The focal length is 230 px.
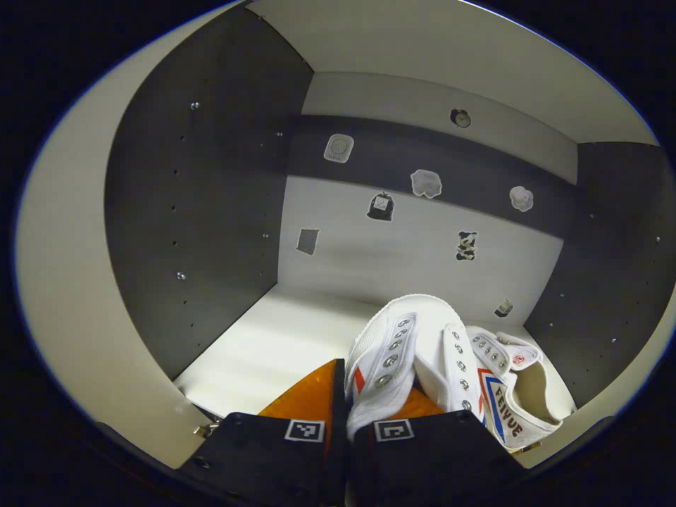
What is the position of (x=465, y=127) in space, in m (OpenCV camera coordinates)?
(0.172, -0.198, 0.227)

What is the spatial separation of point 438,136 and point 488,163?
0.083 meters

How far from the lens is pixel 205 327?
20.6cm

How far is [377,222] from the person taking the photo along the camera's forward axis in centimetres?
31.7

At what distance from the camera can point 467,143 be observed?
0.237 m

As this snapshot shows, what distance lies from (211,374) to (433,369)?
21.3 cm

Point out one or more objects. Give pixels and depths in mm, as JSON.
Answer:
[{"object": "cabinet", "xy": [196, 210], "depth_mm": 165}, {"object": "shelf", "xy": [266, 346], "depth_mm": 242}, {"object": "shoe", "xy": [403, 352], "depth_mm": 105}]

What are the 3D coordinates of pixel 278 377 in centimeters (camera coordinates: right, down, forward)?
(-6.4, 14.6, 19.5)

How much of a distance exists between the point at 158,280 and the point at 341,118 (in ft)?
1.005

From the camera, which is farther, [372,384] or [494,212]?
[494,212]

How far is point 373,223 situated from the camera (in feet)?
1.047

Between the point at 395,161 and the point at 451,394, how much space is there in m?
0.296

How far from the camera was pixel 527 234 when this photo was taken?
260 mm

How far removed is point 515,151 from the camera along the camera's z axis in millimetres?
217

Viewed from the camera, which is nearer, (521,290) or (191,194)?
(191,194)

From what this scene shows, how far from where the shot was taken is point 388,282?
35.2 centimetres

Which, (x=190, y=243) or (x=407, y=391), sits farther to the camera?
(x=190, y=243)

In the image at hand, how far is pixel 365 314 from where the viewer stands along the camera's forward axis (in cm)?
34.2
